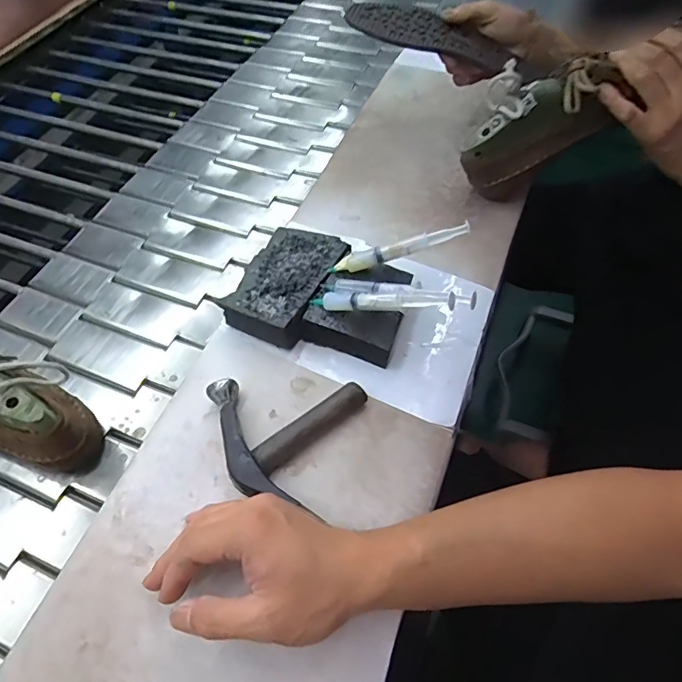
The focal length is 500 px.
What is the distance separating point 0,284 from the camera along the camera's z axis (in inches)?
24.92

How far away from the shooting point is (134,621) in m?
0.355

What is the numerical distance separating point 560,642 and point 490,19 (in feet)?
2.199

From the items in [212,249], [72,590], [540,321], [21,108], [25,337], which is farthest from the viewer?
[540,321]

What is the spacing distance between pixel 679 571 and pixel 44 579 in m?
0.491

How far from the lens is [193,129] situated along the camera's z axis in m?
0.817

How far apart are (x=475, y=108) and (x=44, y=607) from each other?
2.451 feet

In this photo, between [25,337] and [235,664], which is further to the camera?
[25,337]

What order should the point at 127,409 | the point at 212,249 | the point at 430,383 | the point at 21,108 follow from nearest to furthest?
the point at 430,383, the point at 127,409, the point at 212,249, the point at 21,108

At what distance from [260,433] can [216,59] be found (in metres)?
0.861

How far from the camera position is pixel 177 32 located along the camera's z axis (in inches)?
42.59

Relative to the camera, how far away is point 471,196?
61.1 centimetres

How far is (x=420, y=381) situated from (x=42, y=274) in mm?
506

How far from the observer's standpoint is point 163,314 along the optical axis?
1.945 ft

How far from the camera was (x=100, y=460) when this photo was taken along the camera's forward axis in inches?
19.31

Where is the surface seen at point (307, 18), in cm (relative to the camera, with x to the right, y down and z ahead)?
(-7.1, -68.1, 107.0)

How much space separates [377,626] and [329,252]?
341mm

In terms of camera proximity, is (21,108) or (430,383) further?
(21,108)

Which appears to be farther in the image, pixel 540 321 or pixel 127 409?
pixel 540 321

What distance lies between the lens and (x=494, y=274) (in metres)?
0.539

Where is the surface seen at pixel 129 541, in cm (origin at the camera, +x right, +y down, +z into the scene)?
(-16.7, 15.9, 38.7)

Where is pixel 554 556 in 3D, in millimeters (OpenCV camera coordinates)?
(142, 144, 329)

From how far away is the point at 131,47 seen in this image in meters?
1.041
